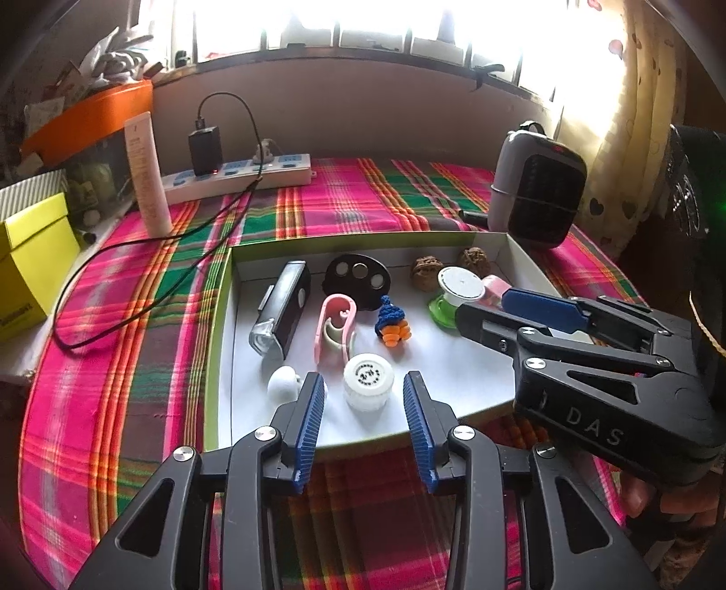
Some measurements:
Q1. If the tall cream tube and the white jar were packed in a box in reverse order from how the photo shows them, which side would the tall cream tube be on, left or right?
A1. right

Q2. Would the pink clip have to move leftward in the image to sit directly above or below the tall cream tube?
A2. yes

Q3. Which statement about distance from the camera is false: the pink clip is nearer or the white power strip is nearer?
A3. the white power strip is nearer

Q4. If the image is revealed gradually from the bottom up, which of the white jar or the tall cream tube appears first?
A4. the white jar

Q5. If I tell someone to run a cable straight from the camera to one object, which needs more cable, the white jar or the white power strip?
A5. the white power strip

